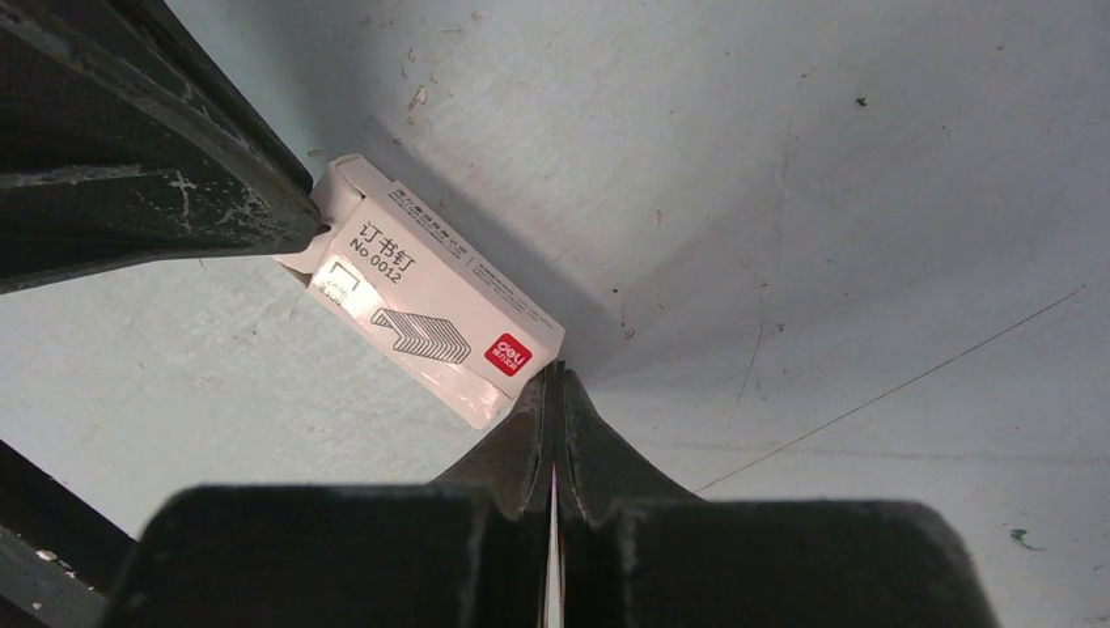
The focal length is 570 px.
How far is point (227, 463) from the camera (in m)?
0.18
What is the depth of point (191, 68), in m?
0.09
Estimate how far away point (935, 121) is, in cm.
11.6
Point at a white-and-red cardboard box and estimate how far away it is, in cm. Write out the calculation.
Pixel: (406, 281)
Edge pixels: (320, 211), (528, 378)
Size in the image = sqrt((528 - 320)^2 + (378 - 211)^2) = 267 px
Real size: about 5.8 cm
Depth = focal length * real size / size in the image = 570 * 5.8 / 267 = 12.4 cm
